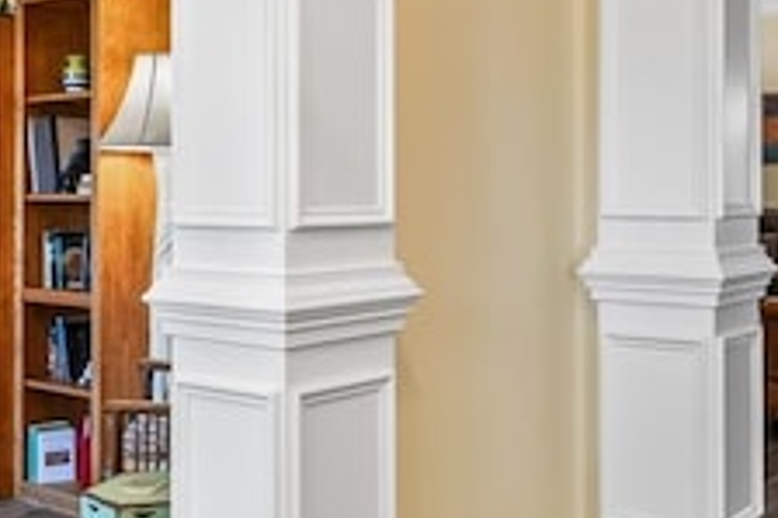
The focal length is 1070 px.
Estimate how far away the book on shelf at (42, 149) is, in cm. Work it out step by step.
Endpoints: (40, 114), (43, 193)
Real span ≈ 31.0 cm
Span in pixels = sqrt((43 - 40)^2 + (193 - 114)^2) = 79 px
Distance = focal length * real span / span in pixels = 1070 * 31.0 / 79 = 419.9 cm
